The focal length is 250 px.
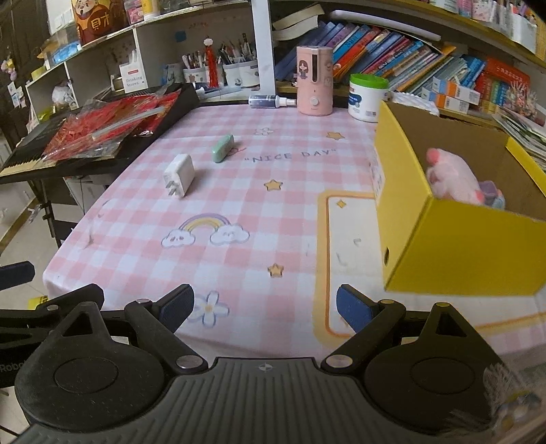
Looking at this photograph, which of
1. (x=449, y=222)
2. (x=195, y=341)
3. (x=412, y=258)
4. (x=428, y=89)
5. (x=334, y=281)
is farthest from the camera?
(x=428, y=89)

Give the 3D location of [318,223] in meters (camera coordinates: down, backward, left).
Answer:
(-0.004, -0.301, -0.065)

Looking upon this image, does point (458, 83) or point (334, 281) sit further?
point (458, 83)

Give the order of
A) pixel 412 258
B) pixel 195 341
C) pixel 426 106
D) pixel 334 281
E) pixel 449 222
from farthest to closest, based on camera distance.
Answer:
pixel 426 106, pixel 334 281, pixel 195 341, pixel 412 258, pixel 449 222

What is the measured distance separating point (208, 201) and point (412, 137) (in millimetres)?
308

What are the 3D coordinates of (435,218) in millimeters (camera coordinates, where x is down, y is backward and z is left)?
(-6, -153, -123)

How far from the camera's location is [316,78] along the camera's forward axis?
0.477 metres

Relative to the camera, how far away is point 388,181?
258 mm

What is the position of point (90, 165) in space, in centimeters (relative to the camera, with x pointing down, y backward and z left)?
(-14.9, -49.4, 41.3)

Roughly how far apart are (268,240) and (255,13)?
552 millimetres

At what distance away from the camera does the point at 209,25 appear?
27.96 inches

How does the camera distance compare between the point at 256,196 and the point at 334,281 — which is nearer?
the point at 334,281

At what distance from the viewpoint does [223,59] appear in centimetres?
71.1

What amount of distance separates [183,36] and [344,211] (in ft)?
3.083

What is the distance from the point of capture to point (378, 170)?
31.0 centimetres

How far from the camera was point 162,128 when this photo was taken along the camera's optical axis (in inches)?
20.98

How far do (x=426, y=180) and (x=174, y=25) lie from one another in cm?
103.9

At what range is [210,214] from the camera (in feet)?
1.065

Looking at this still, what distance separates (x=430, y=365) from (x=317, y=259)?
21.7 cm

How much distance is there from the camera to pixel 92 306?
0.239ft

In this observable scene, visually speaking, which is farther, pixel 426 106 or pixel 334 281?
pixel 426 106

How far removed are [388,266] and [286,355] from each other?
4.99 inches

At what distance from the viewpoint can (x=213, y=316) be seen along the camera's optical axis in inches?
8.87
